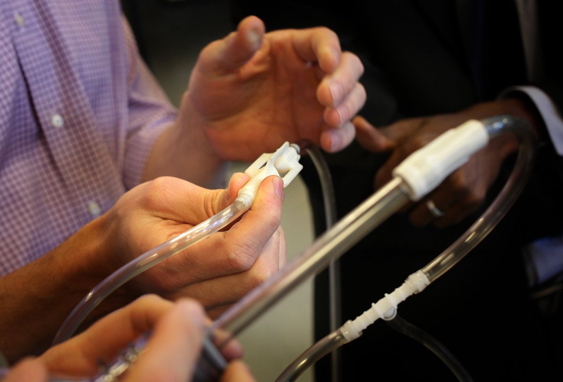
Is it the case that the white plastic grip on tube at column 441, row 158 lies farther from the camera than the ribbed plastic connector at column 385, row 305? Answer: No.
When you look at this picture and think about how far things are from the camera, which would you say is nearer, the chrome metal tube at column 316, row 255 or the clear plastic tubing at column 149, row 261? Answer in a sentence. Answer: The chrome metal tube sits closer.
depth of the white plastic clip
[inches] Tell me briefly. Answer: About 18.0 inches.
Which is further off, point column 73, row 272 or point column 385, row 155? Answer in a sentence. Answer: It would be point column 385, row 155.
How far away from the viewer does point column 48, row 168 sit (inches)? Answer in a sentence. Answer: The camera is 23.9 inches from point column 48, row 168.
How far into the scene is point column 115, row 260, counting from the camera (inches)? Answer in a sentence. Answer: I'd estimate 17.2 inches.
